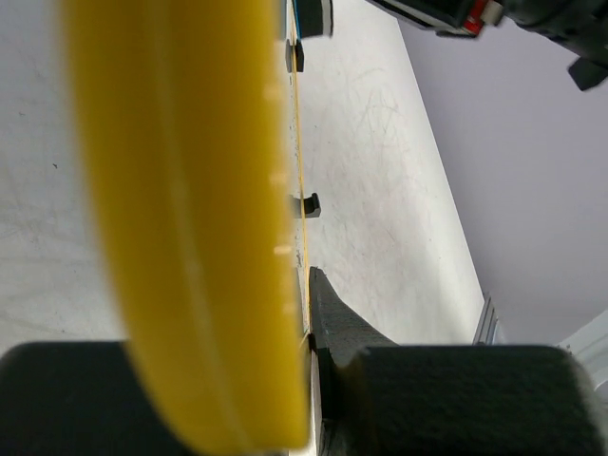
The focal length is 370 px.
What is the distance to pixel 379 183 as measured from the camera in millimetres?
492

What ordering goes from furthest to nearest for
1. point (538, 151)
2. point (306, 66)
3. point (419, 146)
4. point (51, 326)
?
1. point (538, 151)
2. point (419, 146)
3. point (306, 66)
4. point (51, 326)

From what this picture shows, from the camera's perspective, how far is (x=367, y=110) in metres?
0.526

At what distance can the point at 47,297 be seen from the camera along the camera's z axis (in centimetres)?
16.7

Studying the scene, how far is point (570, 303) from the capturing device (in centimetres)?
81.2

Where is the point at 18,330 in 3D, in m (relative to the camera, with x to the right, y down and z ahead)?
(-0.121, 0.041, 0.156)

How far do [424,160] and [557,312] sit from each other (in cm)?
48.9

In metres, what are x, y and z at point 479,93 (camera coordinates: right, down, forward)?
(0.369, -0.299, 0.787)

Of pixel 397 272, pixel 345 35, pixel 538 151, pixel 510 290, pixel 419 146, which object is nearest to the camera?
pixel 397 272

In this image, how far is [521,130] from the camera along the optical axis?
0.767 metres

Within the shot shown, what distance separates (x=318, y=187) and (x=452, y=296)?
15.24 inches

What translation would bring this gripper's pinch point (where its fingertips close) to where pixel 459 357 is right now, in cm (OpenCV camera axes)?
(1.5, -0.6, -11.7)

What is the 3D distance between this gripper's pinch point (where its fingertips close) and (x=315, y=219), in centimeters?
20.5

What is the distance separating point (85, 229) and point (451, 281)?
603mm

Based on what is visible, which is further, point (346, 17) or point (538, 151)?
point (538, 151)

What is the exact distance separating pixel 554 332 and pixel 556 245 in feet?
0.696

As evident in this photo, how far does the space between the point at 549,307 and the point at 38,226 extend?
963 mm

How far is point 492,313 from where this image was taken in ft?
2.828

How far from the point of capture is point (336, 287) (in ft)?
1.158

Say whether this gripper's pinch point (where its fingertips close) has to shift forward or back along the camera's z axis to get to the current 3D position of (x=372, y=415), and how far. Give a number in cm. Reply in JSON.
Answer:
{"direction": "back", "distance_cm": 11.8}

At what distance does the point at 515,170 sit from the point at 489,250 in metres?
0.188

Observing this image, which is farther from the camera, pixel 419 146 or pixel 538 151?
pixel 538 151

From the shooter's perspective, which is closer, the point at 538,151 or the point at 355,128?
the point at 355,128

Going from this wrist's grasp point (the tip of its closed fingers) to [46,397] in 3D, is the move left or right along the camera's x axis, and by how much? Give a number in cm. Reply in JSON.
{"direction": "left", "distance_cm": 2.0}

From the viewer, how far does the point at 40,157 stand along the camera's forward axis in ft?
0.581

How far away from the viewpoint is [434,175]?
723 mm

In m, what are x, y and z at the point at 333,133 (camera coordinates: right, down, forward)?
(0.032, -0.115, 0.426)
